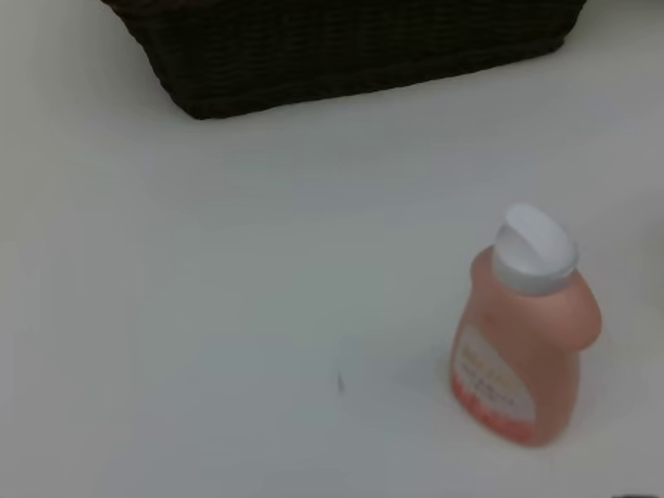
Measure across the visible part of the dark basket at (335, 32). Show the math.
True span ≈ 24.4 cm
Opposite edges: (139, 43), (563, 43)
Span in the image = 563 - 139 = 424 px
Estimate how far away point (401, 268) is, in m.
0.429
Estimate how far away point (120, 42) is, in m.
0.536
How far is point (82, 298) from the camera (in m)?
0.425
